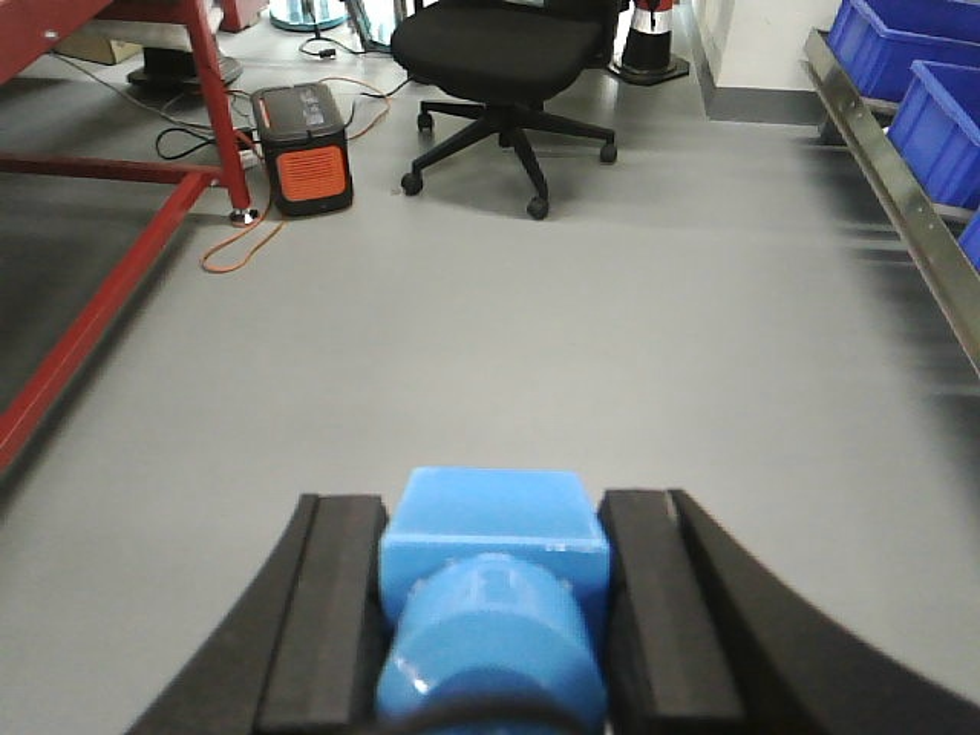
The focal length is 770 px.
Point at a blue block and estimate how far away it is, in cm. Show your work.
Location: (490, 529)
Endpoints: (382, 540), (608, 559)
Size in pixels = √((608 - 382)² + (559 - 540)²) = 227 px
True size ≈ 3.0 cm
Depth = focal length × true size / size in pixels = 770 × 3.0 / 227 = 10.2 cm
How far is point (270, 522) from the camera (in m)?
1.386
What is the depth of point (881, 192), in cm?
168.2
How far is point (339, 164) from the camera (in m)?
2.008
